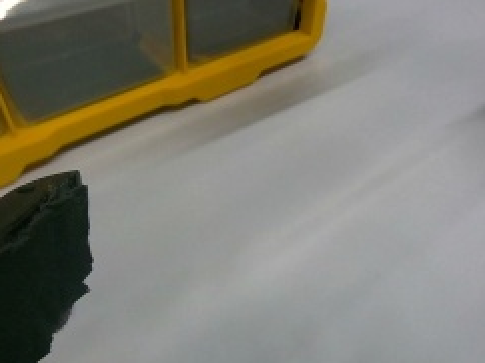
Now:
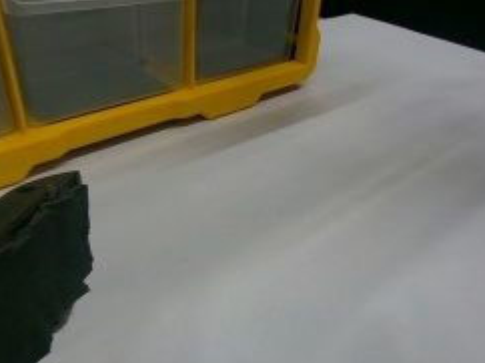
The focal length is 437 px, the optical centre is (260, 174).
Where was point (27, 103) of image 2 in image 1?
[14, 105]
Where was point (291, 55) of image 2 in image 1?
[295, 24]
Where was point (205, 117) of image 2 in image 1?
[201, 100]
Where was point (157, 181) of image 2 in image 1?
[145, 180]
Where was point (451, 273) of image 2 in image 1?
[419, 295]
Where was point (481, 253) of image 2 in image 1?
[455, 272]
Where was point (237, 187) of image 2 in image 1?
[223, 189]
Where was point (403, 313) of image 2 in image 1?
[363, 339]
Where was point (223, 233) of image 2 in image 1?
[203, 244]
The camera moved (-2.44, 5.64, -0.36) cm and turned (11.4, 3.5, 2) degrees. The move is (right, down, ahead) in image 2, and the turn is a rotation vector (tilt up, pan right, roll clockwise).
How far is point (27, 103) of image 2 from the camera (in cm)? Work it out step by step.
Same point in image 1: (14, 105)
Lens distortion: small
Without the rotation = (14, 105) rotated by (-11.4, -3.5, -2) degrees = (-21, 201)
Shift in y = 201 - 103 = 98 px
Pixels from centre = 201 - 174 = 27 px
Depth = (focal length * move down - pixels from centre * move ahead) / shift = (437 * 5.64 - 27 * (-0.36)) / 98 = (2464.68 - (-9.72)) / 98 = 2474.4 / 98 = 25.2 cm
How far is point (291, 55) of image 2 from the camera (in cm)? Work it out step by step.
Same point in image 1: (295, 24)
Lens distortion: small
Without the rotation = (295, 24) rotated by (-11.4, -3.5, -2) degrees = (264, 116)
Shift in y = 116 - 55 = 61 px
Pixels from centre = 116 - 174 = -58 px
Depth = (focal length * move down - pixels from centre * move ahead) / shift = (437 * 5.64 - (-58) * (-0.36)) / 61 = (2464.68 - 20.88) / 61 = 2443.8 / 61 = 40.1 cm
